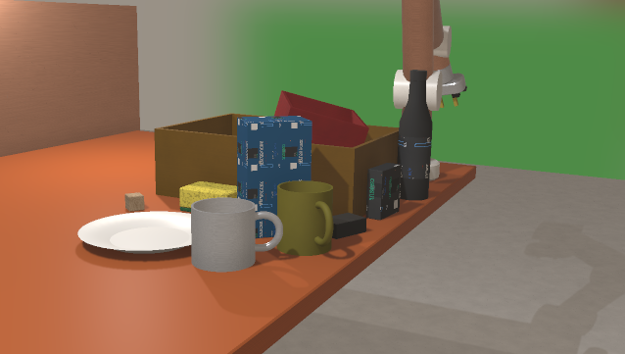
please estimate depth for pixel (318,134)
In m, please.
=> The z-distance from the camera to pixel (318,134) is 1.22 metres.
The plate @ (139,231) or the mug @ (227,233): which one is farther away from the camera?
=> Of the plate @ (139,231) and the mug @ (227,233), the one farther from the camera is the plate.
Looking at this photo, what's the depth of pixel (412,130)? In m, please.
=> From where the picture was taken, pixel (412,130) is about 1.27 metres away.
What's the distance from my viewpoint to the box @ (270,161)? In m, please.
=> The box @ (270,161) is at a depth of 1.03 metres.
